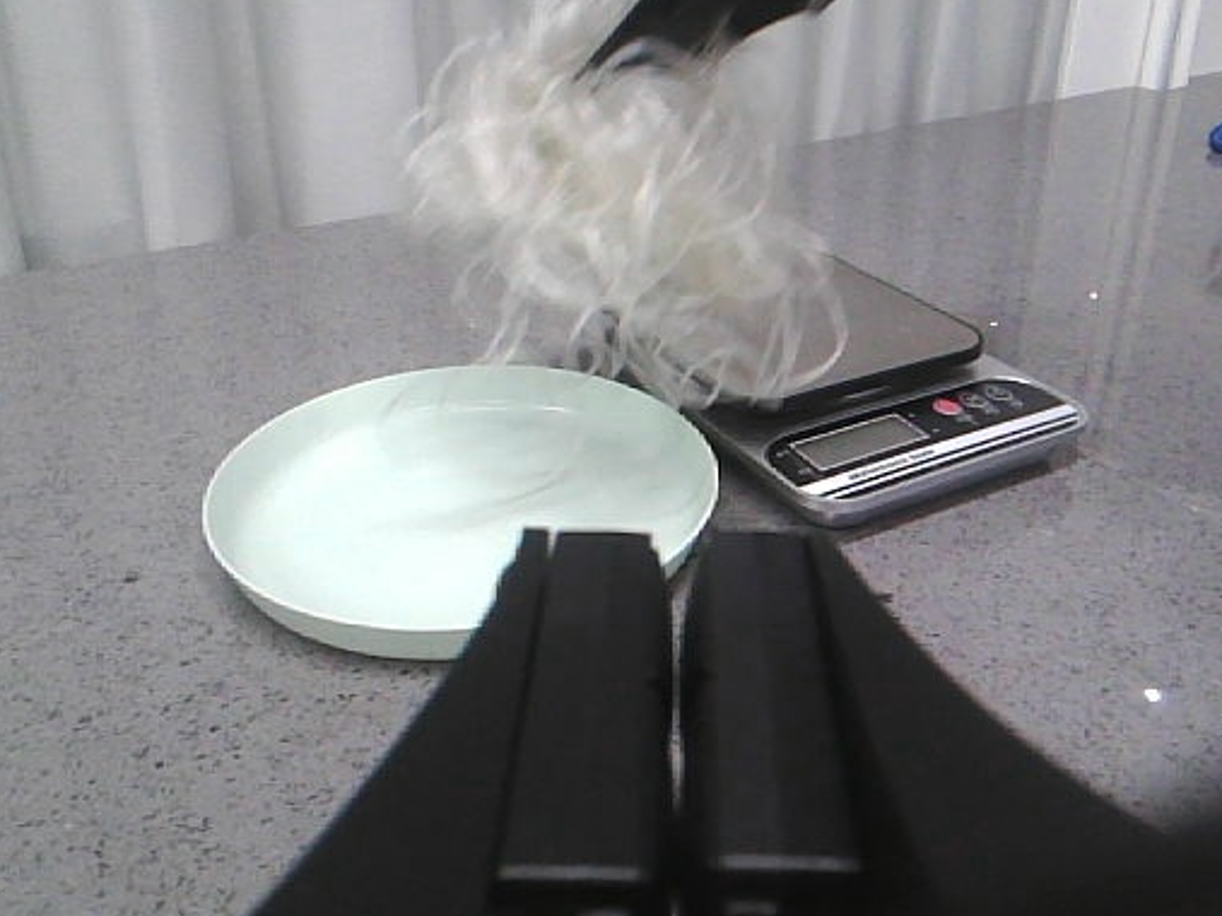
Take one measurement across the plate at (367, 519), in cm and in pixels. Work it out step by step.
True size ≈ 17.5 cm
Edge pixels: (238, 583), (677, 414)
Size in pixels = √((677 − 238)² + (583 − 414)²) = 470 px
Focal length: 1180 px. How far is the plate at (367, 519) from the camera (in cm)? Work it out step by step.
Distance from the camera = focal length × true size ÷ size in pixels = 1180 × 17.5 ÷ 470 = 43.9 cm
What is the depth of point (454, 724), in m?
0.08
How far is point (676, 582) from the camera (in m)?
0.41
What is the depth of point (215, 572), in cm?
41.2
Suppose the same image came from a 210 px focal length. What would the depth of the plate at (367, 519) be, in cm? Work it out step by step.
Distance from the camera = focal length × true size ÷ size in pixels = 210 × 17.5 ÷ 470 = 7.8 cm
